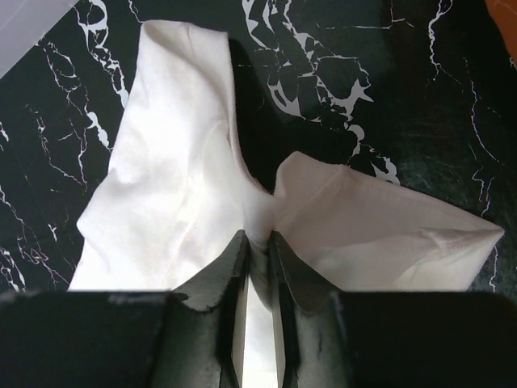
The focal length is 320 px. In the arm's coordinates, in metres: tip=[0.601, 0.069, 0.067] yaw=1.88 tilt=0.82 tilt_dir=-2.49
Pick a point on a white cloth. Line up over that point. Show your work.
White cloth: at (178, 190)
Going straight down, the gripper lands at: (258, 238)
Error right in the image ≈ -0.064 m
Error up in the image ≈ 0.019 m
Image right, in the arm's axes = (cos(yaw), sin(yaw)) = (cos(1.88), sin(1.88)) = (-0.304, 0.953)
Image up, in the arm's axes = (-sin(yaw), cos(yaw)) = (-0.953, -0.304)
Move = error right × image right + error up × image up = -0.064 × (-0.304, 0.953) + 0.019 × (-0.953, -0.304) = (0.001, -0.067) m
New position = tip + move = (0.601, 0.069) + (0.001, -0.067) = (0.602, 0.002) m
Length of the move = √(0.001² + (-0.067)²) = 0.067 m
Lined up to begin with (within 0.02 m)? 0.067 ≥ 0.02, so no
